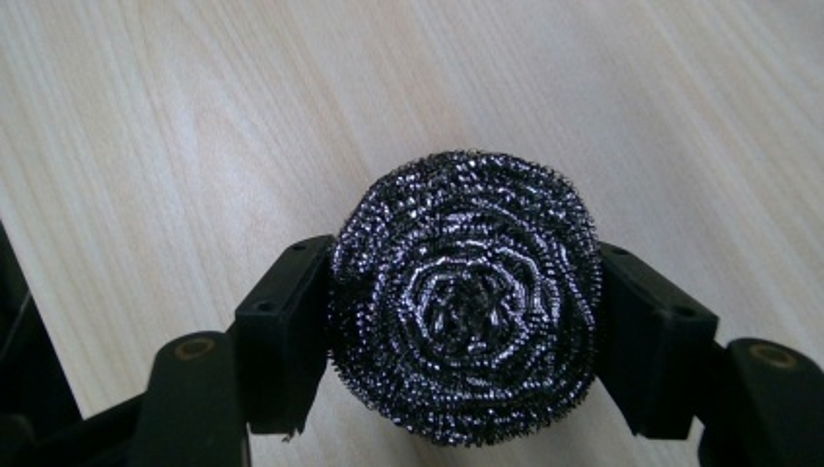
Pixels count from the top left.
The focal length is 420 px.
What's the round steel wool scourer at x=467, y=265's width? Measure in centimetres. 4.5 cm
Depth to the round steel wool scourer at x=467, y=265, please. Measure in centimetres. 6.7 cm
